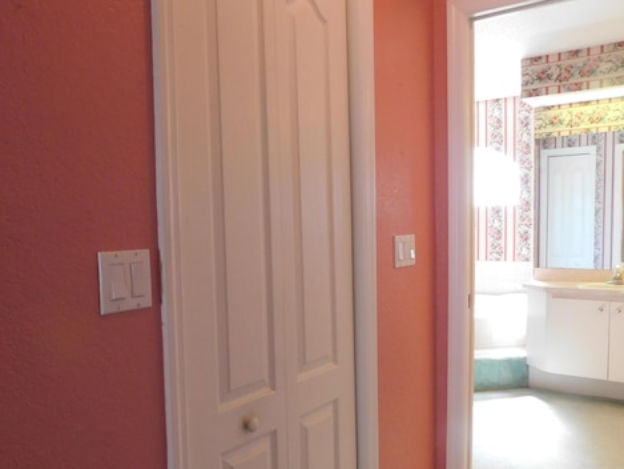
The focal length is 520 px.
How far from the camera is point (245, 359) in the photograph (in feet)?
4.08

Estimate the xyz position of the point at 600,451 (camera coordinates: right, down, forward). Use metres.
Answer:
(1.64, 1.24, 2.96)

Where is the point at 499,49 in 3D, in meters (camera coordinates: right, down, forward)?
(1.37, -1.34, 3.96)

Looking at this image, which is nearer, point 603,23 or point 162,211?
point 162,211

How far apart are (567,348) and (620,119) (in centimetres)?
176

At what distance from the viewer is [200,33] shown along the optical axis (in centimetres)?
114

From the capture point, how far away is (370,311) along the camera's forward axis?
174cm

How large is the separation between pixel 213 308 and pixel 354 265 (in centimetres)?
69

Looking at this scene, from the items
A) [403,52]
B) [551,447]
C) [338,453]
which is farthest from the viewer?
[551,447]

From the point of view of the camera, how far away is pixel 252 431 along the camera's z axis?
1247 mm

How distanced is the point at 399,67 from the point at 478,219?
3448 millimetres

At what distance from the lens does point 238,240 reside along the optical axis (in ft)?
4.05

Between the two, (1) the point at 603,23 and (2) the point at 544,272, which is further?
(2) the point at 544,272

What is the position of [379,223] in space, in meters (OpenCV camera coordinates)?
(0.24, -0.04, 1.85)

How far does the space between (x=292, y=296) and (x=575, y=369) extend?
10.5ft

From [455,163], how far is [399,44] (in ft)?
1.73

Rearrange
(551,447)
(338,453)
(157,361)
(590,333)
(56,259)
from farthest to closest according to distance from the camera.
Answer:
(590,333) → (551,447) → (338,453) → (157,361) → (56,259)

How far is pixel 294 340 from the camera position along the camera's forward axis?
1.43m

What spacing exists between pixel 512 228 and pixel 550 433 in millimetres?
2153

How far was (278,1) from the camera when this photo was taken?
1.41m

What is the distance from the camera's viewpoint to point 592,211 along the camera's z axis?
413 centimetres

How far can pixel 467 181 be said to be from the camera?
2179mm

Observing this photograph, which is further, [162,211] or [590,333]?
[590,333]
